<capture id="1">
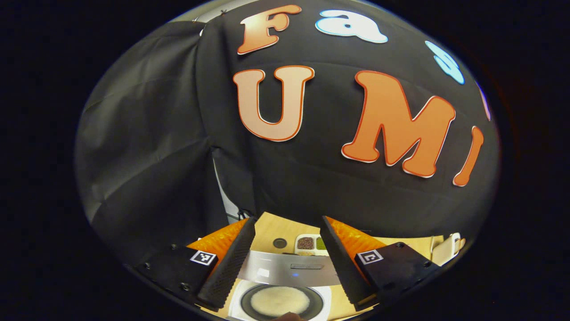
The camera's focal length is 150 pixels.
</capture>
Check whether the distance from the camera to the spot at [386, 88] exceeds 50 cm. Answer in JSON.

{"answer": false}

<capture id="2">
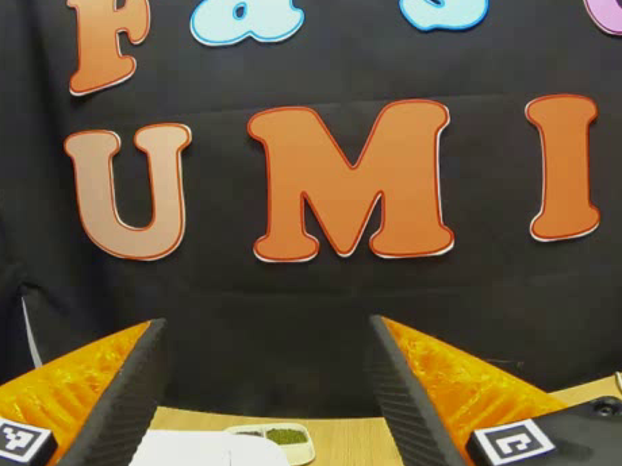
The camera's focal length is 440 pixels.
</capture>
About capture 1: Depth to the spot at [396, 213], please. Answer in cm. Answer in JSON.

{"answer_cm": 39.8}

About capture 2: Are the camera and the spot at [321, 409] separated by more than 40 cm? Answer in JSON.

{"answer": true}

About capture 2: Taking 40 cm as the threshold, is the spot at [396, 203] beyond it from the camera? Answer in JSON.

{"answer": true}

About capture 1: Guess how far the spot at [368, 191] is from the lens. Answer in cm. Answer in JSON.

{"answer_cm": 44.2}

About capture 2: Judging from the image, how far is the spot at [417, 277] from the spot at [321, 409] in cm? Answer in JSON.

{"answer_cm": 33.0}

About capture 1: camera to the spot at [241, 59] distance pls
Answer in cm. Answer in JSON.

{"answer_cm": 43.4}

